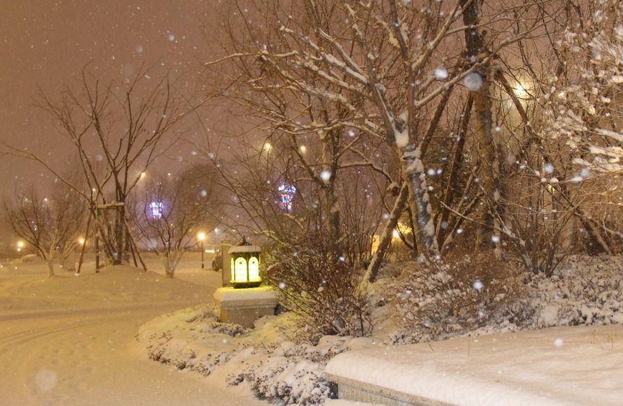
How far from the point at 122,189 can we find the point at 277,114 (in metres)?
14.4

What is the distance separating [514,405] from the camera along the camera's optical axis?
5034mm

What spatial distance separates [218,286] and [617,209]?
21.0 meters

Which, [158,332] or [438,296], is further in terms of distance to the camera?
[158,332]

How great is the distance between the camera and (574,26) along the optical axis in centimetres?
869

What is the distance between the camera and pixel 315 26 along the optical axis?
12.5 meters

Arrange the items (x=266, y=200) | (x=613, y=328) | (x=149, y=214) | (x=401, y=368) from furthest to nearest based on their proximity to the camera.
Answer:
(x=149, y=214), (x=266, y=200), (x=613, y=328), (x=401, y=368)

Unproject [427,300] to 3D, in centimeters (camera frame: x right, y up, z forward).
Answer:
(161, -135, 862)

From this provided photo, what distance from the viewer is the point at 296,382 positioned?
24.0ft

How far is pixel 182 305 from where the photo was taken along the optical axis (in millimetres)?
19951

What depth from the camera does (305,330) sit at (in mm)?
10244

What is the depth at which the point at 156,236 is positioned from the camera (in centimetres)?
3494

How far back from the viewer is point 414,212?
36.4 feet

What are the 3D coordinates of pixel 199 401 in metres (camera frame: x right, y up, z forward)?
(-1.38, -2.44, 7.69)

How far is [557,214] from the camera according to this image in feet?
37.1

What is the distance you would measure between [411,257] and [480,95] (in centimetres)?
489

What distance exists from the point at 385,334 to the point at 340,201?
9855 mm

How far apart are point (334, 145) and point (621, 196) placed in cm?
880

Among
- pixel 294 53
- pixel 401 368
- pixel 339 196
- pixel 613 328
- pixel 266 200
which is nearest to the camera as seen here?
pixel 401 368

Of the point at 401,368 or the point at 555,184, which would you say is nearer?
the point at 401,368

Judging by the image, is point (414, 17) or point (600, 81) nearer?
point (600, 81)

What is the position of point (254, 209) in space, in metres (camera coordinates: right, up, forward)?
(-1.37, -0.15, 15.05)

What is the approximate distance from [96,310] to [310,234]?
10.8 metres
